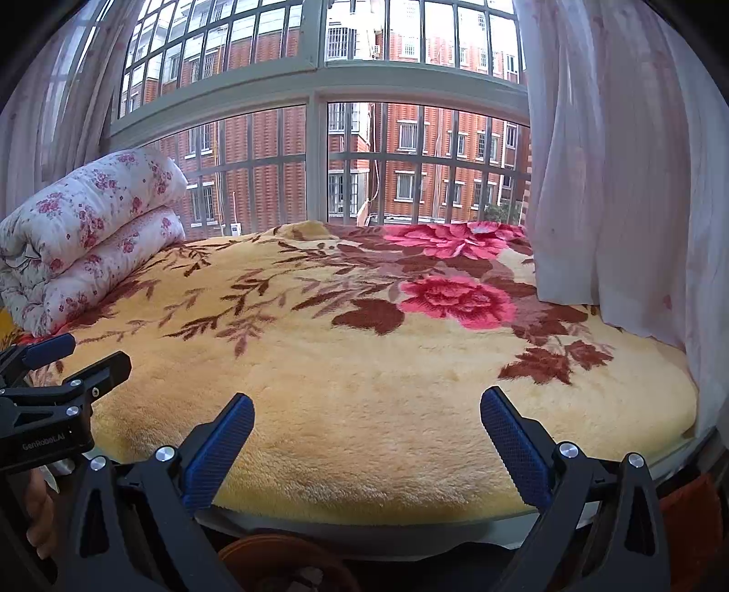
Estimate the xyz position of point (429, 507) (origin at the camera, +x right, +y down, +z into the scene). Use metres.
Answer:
(0.044, 0.135, 0.161)

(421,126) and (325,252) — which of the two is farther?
(421,126)

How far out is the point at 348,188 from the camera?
0.818 meters

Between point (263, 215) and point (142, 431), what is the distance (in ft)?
2.709

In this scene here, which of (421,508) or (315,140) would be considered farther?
(315,140)

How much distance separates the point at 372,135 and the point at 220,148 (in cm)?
52.1

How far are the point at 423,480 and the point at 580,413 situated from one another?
0.173 metres

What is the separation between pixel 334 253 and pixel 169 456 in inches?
22.65

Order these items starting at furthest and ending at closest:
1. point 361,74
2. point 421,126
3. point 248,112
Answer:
1. point 421,126
2. point 248,112
3. point 361,74

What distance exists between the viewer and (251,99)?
538 millimetres

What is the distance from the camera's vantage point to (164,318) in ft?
1.217

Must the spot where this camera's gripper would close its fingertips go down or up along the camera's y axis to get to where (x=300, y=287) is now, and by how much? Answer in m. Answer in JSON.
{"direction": "up", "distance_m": 0.085}

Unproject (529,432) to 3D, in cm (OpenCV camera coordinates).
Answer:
(5.4, 3.9, 7.7)

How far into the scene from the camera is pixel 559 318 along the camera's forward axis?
16.13 inches

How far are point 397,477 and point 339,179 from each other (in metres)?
0.836

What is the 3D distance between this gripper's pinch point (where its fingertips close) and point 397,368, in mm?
173

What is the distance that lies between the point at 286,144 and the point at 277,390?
0.805m

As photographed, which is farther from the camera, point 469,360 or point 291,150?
point 291,150

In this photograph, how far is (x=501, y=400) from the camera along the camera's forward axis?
9.8 cm

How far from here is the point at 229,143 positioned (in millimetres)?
732

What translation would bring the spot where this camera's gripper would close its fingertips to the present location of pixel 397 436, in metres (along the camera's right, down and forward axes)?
(0.023, 0.059, 0.077)

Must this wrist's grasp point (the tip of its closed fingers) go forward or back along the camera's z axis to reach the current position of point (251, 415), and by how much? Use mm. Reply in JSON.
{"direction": "back", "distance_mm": 21}

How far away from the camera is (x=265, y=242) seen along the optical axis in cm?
66.1

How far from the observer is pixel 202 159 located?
0.754m

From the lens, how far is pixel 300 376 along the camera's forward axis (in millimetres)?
272

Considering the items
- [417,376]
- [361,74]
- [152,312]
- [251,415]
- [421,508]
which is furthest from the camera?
[361,74]

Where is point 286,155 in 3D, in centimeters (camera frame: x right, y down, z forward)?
(-25.7, -51.0, 76.1)
